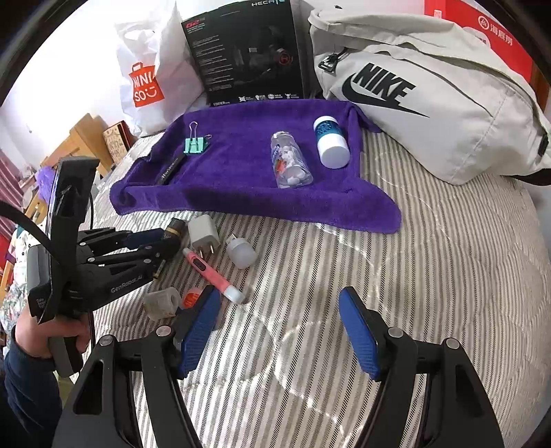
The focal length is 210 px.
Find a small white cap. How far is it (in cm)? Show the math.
Location: (230, 293)
Edge pixels: (226, 288), (242, 302)
Span in the image = sqrt((242 - 226)^2 + (302 - 288)^2) = 21 px
True span: about 1.8 cm
Distance from the camera = focal length * true span / span in the image = 210 * 1.8 / 21 = 18.0 cm
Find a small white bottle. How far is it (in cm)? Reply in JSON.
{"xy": [333, 150], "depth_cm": 21.8}
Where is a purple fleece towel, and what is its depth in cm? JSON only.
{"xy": [232, 177], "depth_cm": 26.3}
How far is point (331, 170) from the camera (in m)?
0.24
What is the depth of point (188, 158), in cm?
30.8
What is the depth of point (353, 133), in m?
0.23
